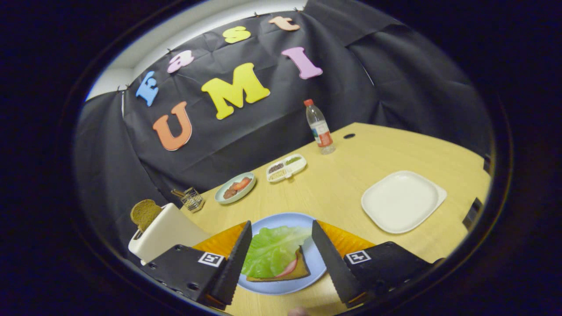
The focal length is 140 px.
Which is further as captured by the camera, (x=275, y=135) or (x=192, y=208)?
(x=275, y=135)

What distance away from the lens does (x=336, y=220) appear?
0.234 meters

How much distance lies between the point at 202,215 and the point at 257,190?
0.279 metres

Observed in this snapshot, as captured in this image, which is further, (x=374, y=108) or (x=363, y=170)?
(x=374, y=108)

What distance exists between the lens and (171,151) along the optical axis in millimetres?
714

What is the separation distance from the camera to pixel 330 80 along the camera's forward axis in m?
0.760

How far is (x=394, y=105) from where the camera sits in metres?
0.658

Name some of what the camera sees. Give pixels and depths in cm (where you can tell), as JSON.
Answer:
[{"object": "wooden table", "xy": [342, 184], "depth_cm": 33.3}, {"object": "blue plate", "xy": [281, 285]}, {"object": "toaster", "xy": [164, 235]}, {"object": "white tray", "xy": [401, 201], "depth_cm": 18.1}, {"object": "slice", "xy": [143, 213]}, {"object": "white snack box", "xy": [286, 168], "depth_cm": 54.9}]

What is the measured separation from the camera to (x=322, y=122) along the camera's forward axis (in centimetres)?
49.0

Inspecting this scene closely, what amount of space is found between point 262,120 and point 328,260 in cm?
82.2

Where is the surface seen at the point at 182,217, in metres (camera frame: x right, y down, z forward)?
(-0.236, 0.151, 0.234)

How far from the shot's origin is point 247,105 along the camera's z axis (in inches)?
30.07

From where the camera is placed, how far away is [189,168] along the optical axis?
30.25 inches

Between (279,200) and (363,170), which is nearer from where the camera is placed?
(363,170)

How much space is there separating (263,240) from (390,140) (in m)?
0.528

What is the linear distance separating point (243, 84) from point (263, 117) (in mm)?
286

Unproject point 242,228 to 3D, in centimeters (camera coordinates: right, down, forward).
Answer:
(-4.2, 7.7, 12.0)

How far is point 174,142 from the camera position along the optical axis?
2.339ft
